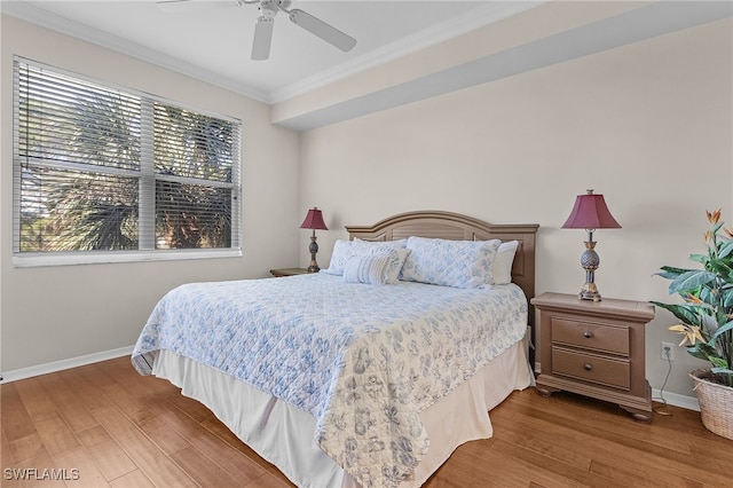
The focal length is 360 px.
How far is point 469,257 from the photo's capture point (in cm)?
273

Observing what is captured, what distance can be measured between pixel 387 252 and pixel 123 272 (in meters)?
2.38

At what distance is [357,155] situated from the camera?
410 cm

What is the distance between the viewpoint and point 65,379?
267cm

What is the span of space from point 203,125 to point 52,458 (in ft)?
10.1

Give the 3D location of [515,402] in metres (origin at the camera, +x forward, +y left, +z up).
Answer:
(2.37, -0.99, -1.05)

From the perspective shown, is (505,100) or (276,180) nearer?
(505,100)

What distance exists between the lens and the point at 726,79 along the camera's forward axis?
2.21 m

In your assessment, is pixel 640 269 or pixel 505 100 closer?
pixel 640 269

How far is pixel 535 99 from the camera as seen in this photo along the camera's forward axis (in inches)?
114

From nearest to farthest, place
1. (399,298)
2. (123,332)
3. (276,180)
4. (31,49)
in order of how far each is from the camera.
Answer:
(399,298) < (31,49) < (123,332) < (276,180)

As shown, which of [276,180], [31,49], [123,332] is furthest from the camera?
[276,180]

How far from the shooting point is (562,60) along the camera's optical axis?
273 centimetres

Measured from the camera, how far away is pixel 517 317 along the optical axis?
2582 mm

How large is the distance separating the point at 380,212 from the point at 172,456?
2785mm

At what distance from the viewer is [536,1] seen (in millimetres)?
2404

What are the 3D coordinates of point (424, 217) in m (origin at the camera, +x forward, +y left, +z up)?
(3.49, -0.56, 0.26)

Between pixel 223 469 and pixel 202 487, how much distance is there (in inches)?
5.2

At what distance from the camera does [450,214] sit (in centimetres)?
332

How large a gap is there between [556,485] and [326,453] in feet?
3.52

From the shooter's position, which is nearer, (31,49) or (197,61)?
(31,49)

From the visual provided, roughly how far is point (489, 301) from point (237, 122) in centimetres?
333

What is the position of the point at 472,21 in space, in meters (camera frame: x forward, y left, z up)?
(2.66, -0.79, 1.65)
